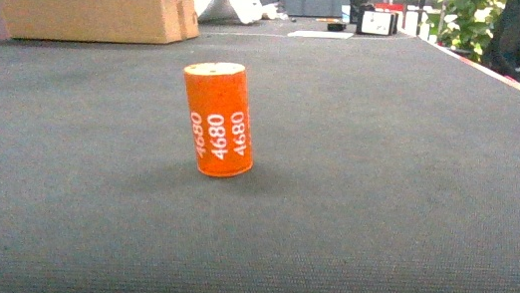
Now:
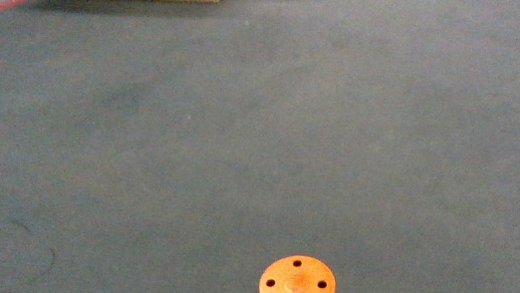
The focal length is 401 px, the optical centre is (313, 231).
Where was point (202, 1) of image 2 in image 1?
[153, 42]
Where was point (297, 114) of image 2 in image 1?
hidden
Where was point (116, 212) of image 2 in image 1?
[60, 120]
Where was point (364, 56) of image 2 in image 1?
[291, 63]
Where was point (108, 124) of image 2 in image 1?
[58, 87]
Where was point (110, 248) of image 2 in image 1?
[52, 133]
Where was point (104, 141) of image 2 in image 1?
[53, 94]
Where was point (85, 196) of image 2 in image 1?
[31, 114]
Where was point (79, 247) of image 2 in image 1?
[22, 133]
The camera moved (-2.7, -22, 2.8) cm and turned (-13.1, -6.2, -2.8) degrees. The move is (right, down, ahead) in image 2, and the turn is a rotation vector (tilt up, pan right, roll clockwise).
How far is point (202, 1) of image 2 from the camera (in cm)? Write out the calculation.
Match in image 1: (153, 42)
Lens distortion: small
Without the rotation = (153, 42) rotated by (13.1, 6.2, 2.8) degrees = (194, -83)
Parallax in y = -83 - 1 = -84 px
Pixels from centre = -83 - 231 = -314 px
Depth = (focal length * move down - pixels from centre * move ahead) / parallax = (401 * (-22) - (-314) * 2.8) / (-84) = (-8822 - (-879.2)) / (-84) = -7942.8 / (-84) = 94.6 cm
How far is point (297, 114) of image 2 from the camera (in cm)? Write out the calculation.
Match in image 1: hidden, so can't triangulate
Depth: about 55.2 cm
